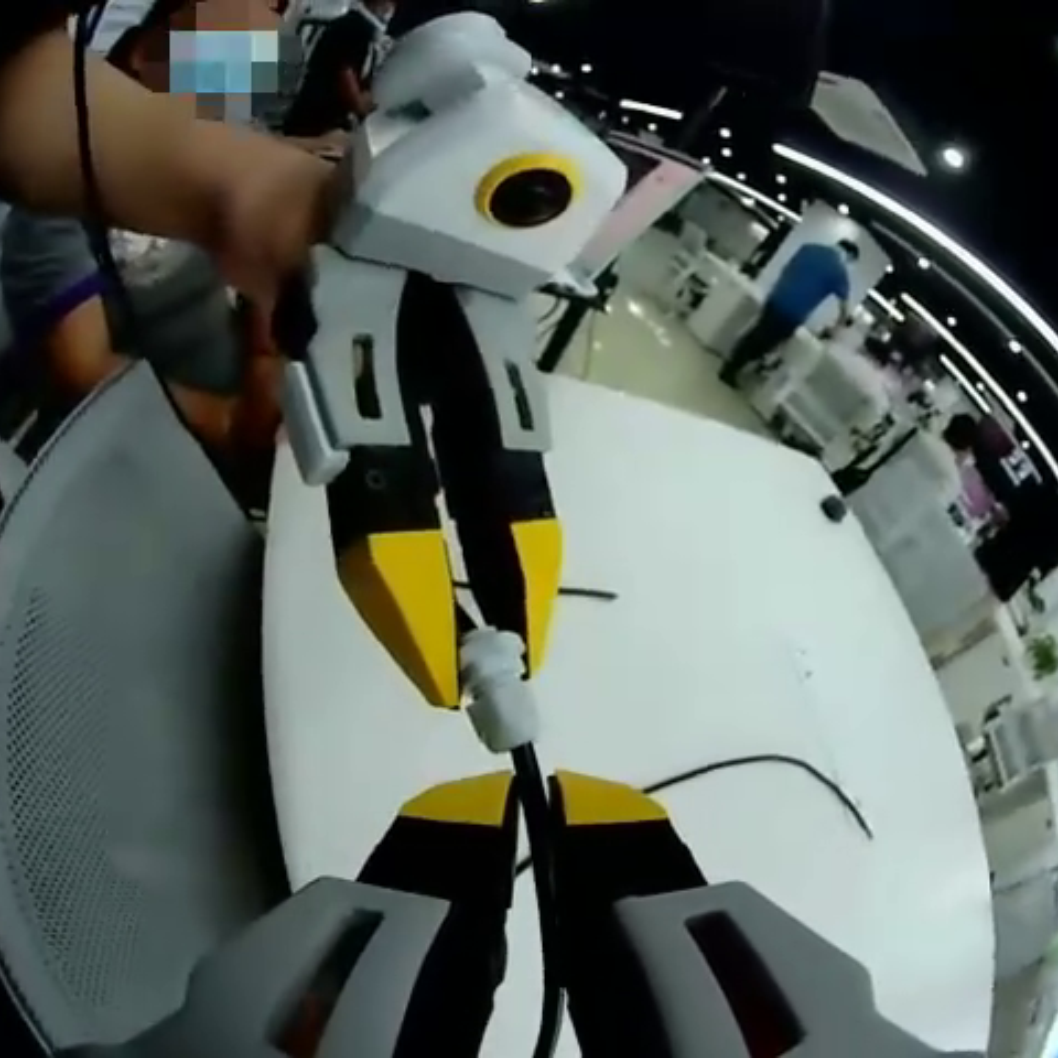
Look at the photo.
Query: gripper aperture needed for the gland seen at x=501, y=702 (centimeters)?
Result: around 1.7 centimeters
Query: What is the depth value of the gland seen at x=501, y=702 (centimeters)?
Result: around 11.5 centimeters
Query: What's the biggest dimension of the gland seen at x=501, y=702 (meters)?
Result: around 0.033 meters
